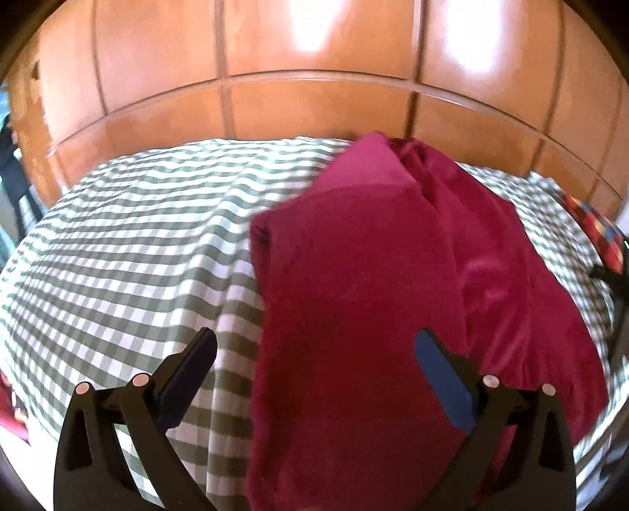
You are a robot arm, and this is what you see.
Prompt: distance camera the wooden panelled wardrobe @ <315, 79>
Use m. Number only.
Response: 0.398

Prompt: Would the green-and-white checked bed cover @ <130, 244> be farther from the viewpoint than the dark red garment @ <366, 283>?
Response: yes

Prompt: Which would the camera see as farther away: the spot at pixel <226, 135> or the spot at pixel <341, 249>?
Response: spot at pixel <226, 135>

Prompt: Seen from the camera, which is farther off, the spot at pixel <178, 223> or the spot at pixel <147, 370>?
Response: spot at pixel <178, 223>

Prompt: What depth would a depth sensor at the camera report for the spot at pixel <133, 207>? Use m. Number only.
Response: 0.339

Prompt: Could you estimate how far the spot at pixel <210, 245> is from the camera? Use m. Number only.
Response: 0.250

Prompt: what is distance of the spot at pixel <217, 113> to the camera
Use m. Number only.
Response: 0.457

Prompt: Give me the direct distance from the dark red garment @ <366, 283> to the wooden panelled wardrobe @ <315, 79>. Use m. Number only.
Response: 0.459

